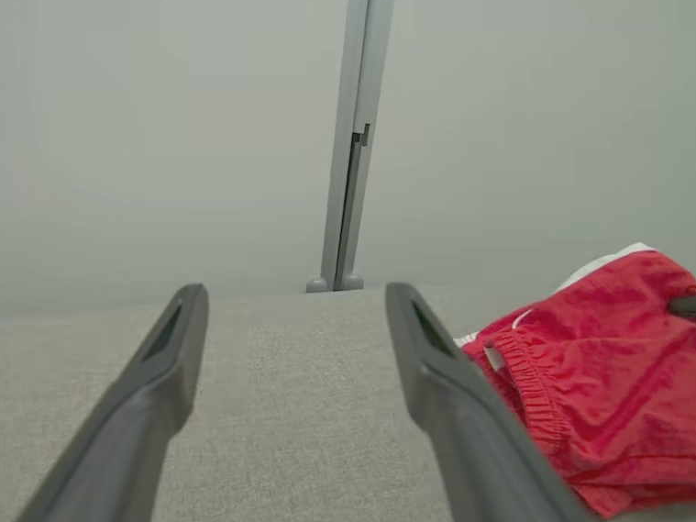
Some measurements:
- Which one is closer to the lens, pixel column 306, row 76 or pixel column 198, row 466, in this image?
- Pixel column 198, row 466
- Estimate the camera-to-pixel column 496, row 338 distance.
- About 32.5 cm
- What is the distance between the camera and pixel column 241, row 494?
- About 23.4 cm
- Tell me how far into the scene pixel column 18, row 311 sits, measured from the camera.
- About 61.1 cm
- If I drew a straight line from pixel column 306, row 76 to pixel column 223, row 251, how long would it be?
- About 29.2 cm
